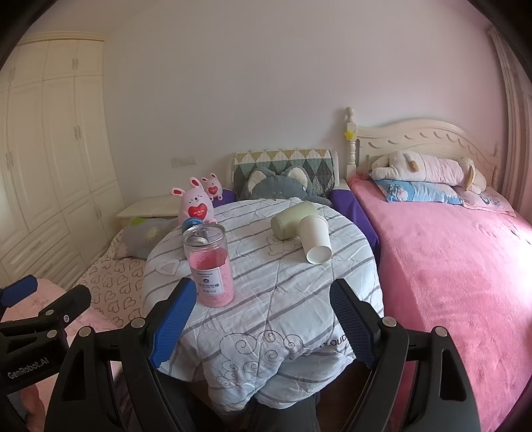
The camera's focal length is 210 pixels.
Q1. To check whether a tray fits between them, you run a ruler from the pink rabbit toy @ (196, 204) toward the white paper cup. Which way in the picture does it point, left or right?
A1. Right

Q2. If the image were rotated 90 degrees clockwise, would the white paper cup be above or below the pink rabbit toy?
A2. Below

